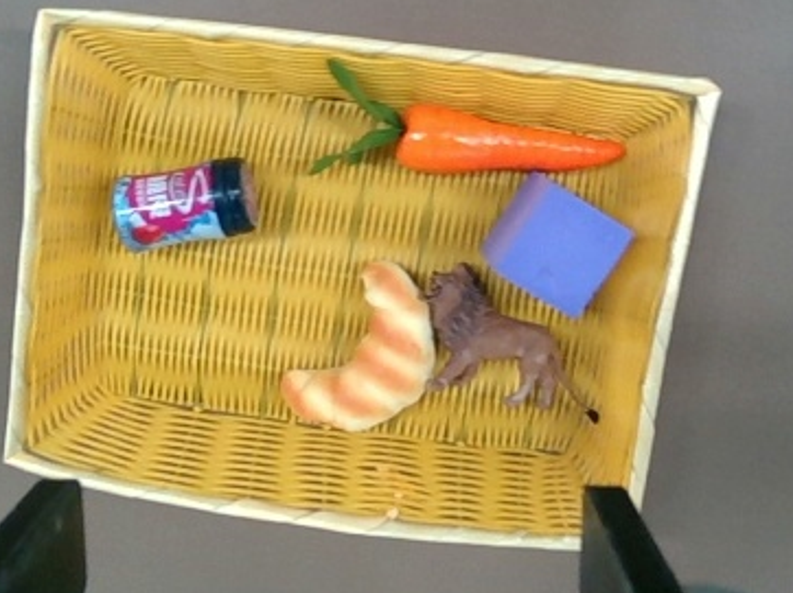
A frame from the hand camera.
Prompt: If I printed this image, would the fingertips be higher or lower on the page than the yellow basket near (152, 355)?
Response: lower

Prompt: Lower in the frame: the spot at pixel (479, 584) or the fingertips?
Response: the spot at pixel (479, 584)

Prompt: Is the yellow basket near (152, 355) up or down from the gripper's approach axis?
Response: down

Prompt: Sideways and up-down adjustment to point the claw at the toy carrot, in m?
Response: 0.039 meters right, 0.053 meters up

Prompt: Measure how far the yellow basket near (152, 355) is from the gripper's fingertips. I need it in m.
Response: 0.433 meters

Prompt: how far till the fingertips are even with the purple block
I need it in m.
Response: 0.328 meters

